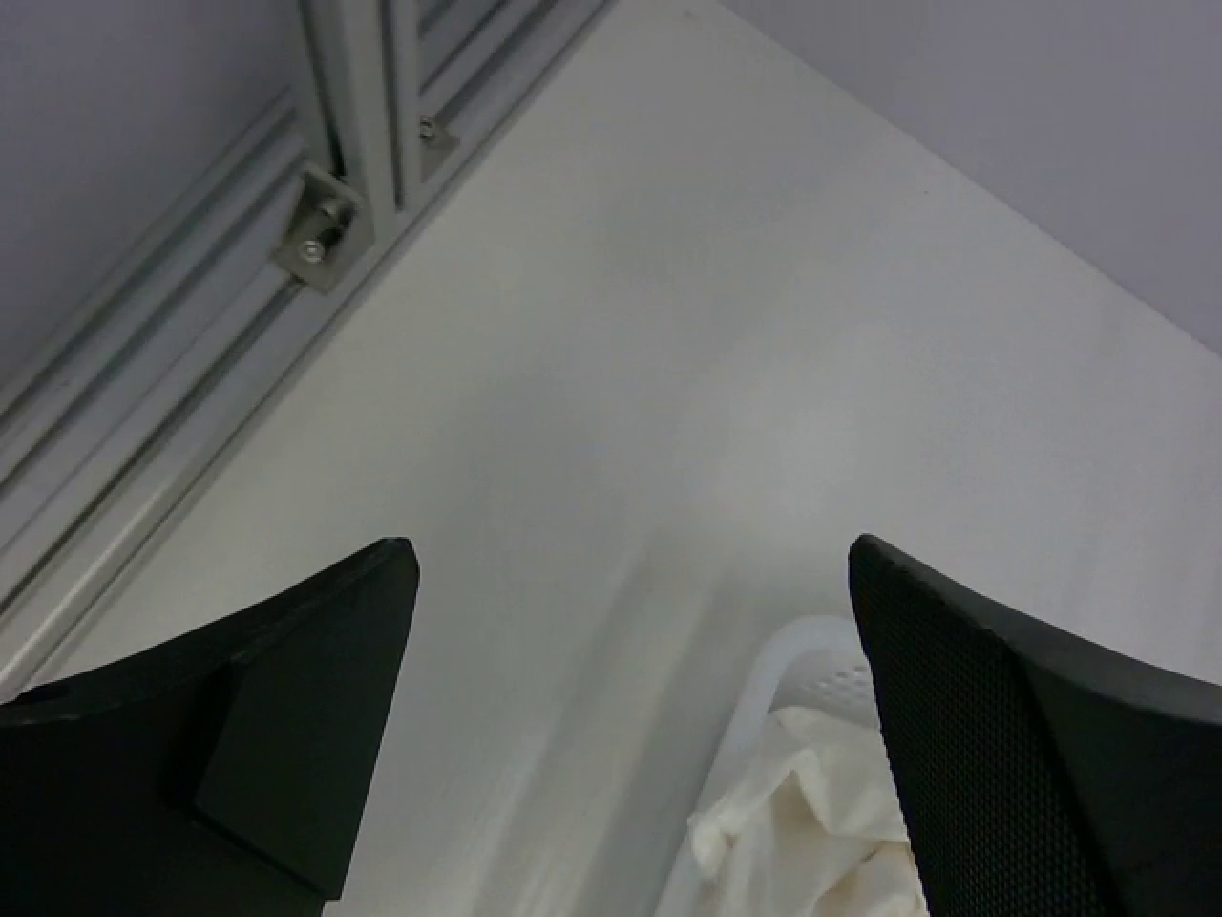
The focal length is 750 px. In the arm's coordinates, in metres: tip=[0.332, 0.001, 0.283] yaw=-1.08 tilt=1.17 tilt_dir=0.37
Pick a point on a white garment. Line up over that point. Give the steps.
White garment: pixel (808, 839)
Spot straight below the gripper: (492, 630)
Offset right in the image ~ 0.179 m
Offset up in the image ~ -0.111 m
Image right, in the arm's axes = (cos(yaw), sin(yaw)) = (cos(-1.08), sin(-1.08)) = (0.471, -0.882)
Image up, in the arm's axes = (-sin(yaw), cos(yaw)) = (0.882, 0.471)
Move = offset right * image right + offset up * image up = 0.179 * (0.471, -0.882) + (-0.111) * (0.882, 0.471) = (-0.014, -0.210) m
New position = tip + move = (0.332, 0.001) + (-0.014, -0.210) = (0.318, -0.209) m
Distance to move = sqrt((-0.014)**2 + (-0.210)**2) = 0.210 m
Lined up to begin with (within 0.02 m)? 0.210 >= 0.02, so no
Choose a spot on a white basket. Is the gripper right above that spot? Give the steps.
White basket: pixel (812, 663)
Spot straight below the gripper: (492, 630)
Offset right in the image ~ 0.138 m
Offset up in the image ~ -0.018 m
Image right, in the arm's axes = (cos(yaw), sin(yaw)) = (cos(-1.08), sin(-1.08)) = (0.471, -0.882)
Image up, in the arm's axes = (-sin(yaw), cos(yaw)) = (0.882, 0.471)
Move = offset right * image right + offset up * image up = 0.138 * (0.471, -0.882) + (-0.018) * (0.882, 0.471) = (0.049, -0.130) m
New position = tip + move = (0.332, 0.001) + (0.049, -0.130) = (0.381, -0.129) m
Distance to move = sqrt(0.049**2 + (-0.130)**2) = 0.139 m
Lined up (within 0.02 m)? 0.139 >= 0.02, so no
